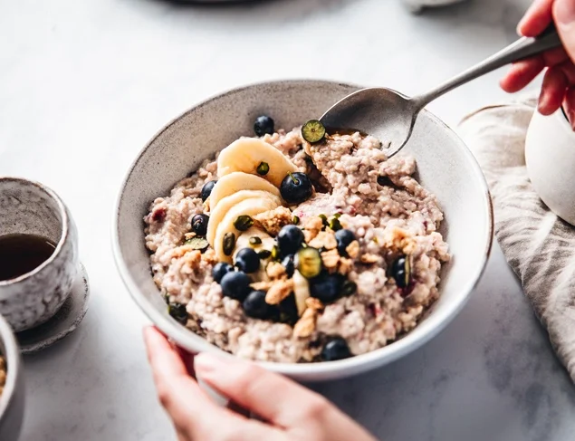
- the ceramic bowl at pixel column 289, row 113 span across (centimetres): 17
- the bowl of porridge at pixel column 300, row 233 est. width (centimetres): 17
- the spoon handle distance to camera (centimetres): 44
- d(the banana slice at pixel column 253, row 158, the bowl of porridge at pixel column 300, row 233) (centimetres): 6
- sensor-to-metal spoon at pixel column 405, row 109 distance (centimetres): 47
